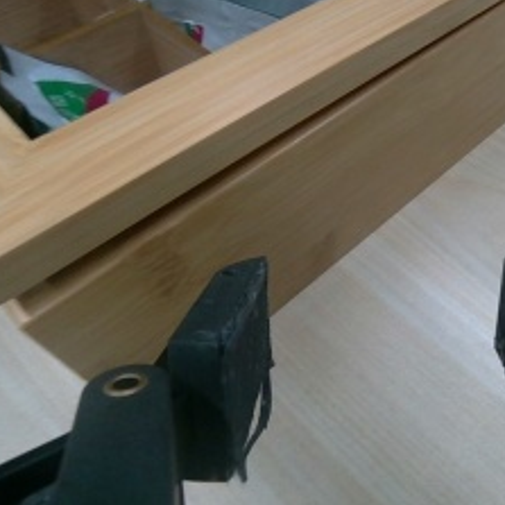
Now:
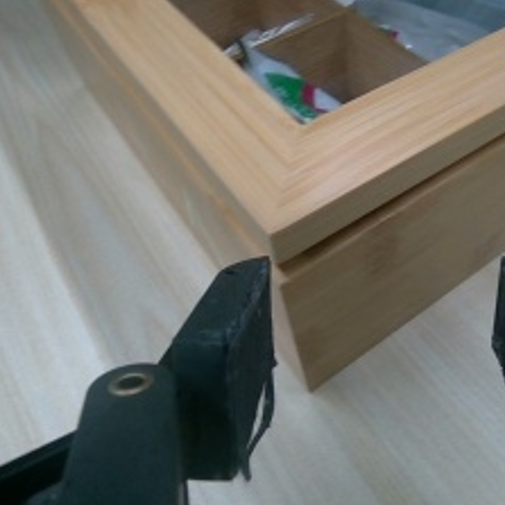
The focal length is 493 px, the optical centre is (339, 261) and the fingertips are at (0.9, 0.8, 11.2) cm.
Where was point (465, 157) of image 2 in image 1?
[236, 163]
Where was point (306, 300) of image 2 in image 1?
[76, 333]
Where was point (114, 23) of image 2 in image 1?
out of view
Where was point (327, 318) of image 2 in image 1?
[118, 348]
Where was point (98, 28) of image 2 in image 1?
out of view
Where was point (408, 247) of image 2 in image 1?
[205, 262]
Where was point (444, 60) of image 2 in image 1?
[213, 56]
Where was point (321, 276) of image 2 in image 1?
[82, 307]
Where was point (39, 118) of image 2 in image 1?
out of view
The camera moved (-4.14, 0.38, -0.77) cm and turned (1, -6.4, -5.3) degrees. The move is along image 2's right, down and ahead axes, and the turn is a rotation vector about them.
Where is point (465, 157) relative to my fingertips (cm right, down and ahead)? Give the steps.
In image 1: (236, 163)
Lens distortion: small
Without the rotation = (236, 163) rotated by (-1, 6.4, 5.3) degrees = (301, 167)
Disparity in x = 301 - 465 = -164 px
Pixels from centre = 301 - 339 = -38 px
Depth = (focal length * move right - pixels from centre * move ahead) / disparity = (493 * (-4.14) - (-38) * (-0.77)) / (-164) = (-2041.02 - 29.26) / (-164) = -2070.28 / (-164) = 12.6 cm
Right of the camera = (x - centre x) * depth / focal length = (465 - 339) * 12.6 / 493 = 3.2 cm
Down from the camera = (y - centre y) * depth / focal length = (157 - 261) * 12.6 / 493 = -2.7 cm
From the fingertips = (right, down, depth) - fingertips = (3.2, -2.7, 12.6) - (0.9, 0.8, 11.2) = (2.3, -3.5, 1.4) cm
Would closing now pinch that exact spot? no
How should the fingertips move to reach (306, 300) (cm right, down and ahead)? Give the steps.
In image 1: (76, 333)
Lens distortion: small
Without the rotation = (76, 333) rotated by (-1, 6.4, 5.3) degrees = (137, 317)
Disparity in x = 137 - 306 = -169 px
Pixels from centre = 137 - 339 = -202 px
Depth = (focal length * move right - pixels from centre * move ahead) / disparity = (493 * (-4.14) - (-202) * (-0.77)) / (-169) = (-2041.02 - 155.54) / (-169) = -2196.56 / (-169) = 13.0 cm
Right of the camera = (x - centre x) * depth / focal length = (306 - 339) * 13.0 / 493 = -0.9 cm
Down from the camera = (y - centre y) * depth / focal length = (300 - 261) * 13.0 / 493 = 1.0 cm
From the fingertips = (right, down, depth) - fingertips = (-0.9, 1.0, 13.0) - (0.9, 0.8, 11.2) = (-1.8, 0.2, 1.8) cm
Would closing now pinch that exact spot? no
